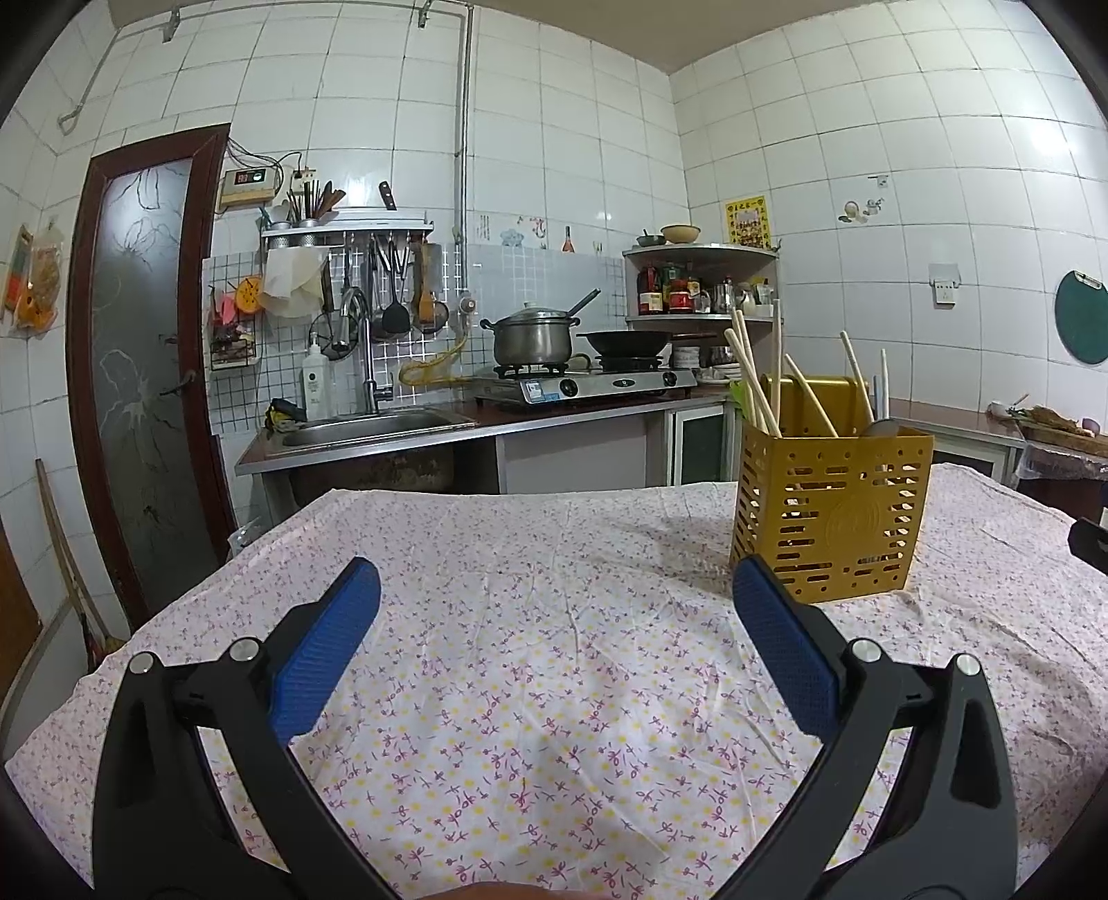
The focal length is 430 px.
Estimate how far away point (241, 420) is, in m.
1.13
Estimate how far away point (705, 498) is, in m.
0.48
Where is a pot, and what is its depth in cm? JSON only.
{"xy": [532, 336], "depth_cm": 124.0}
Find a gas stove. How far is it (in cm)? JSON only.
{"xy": [517, 388], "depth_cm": 113.4}
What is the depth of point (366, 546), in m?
0.38
